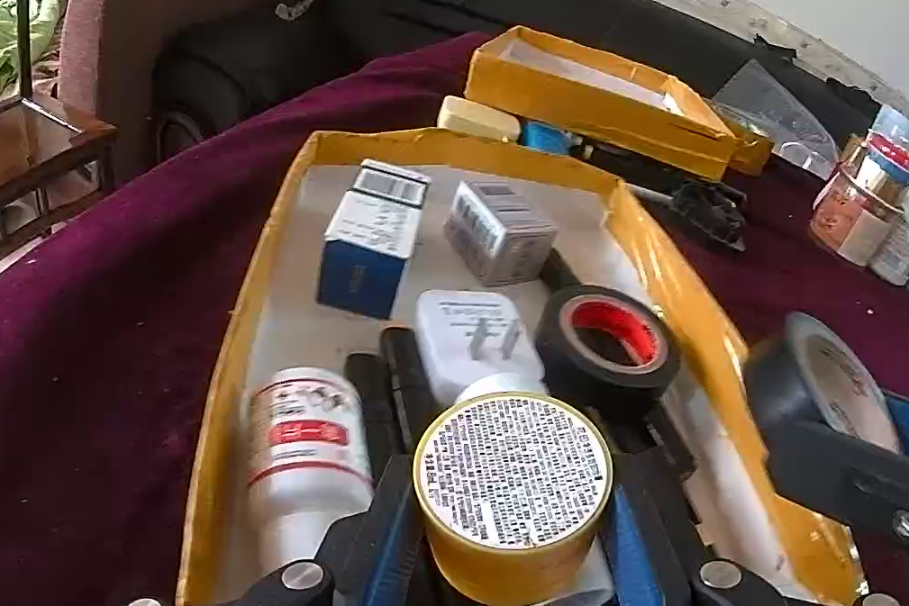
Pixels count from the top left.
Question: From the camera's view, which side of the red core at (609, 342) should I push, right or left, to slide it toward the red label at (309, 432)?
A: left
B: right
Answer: B

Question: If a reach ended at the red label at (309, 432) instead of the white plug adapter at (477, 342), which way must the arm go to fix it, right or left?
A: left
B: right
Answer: B

